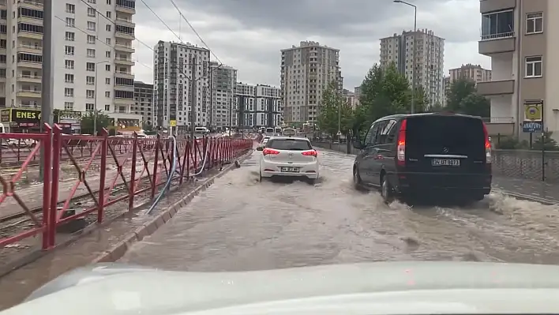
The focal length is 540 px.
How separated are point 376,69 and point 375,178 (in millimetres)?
44096

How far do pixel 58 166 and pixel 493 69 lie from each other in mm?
36229

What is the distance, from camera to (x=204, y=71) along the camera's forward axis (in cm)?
4669

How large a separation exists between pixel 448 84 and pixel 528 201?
199 feet

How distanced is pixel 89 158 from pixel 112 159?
113 cm

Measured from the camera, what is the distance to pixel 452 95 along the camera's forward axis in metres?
60.9

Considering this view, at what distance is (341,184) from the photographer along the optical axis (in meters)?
16.1

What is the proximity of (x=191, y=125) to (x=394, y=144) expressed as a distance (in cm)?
2437

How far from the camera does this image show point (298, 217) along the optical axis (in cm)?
995

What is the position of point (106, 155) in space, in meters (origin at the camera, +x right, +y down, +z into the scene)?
(-2.66, -0.04, 8.34)

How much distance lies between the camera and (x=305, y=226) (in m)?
8.98

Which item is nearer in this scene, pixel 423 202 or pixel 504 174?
pixel 423 202

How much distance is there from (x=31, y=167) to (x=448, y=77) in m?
76.7

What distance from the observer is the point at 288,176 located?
16.6m

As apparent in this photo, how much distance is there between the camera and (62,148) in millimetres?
6738

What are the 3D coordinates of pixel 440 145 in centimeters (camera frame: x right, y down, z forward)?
(316, -23, 1066)

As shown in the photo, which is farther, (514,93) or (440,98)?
(440,98)

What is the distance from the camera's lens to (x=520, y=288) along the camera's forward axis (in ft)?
7.01

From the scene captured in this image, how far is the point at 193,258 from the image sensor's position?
21.5 feet

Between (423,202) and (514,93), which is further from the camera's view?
(514,93)

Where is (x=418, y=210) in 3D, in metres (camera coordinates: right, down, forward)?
(2.71, 1.04, 10.61)

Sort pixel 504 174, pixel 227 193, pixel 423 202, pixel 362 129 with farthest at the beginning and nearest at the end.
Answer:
pixel 362 129 > pixel 504 174 > pixel 227 193 > pixel 423 202

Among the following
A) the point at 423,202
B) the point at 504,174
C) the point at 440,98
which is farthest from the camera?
the point at 440,98
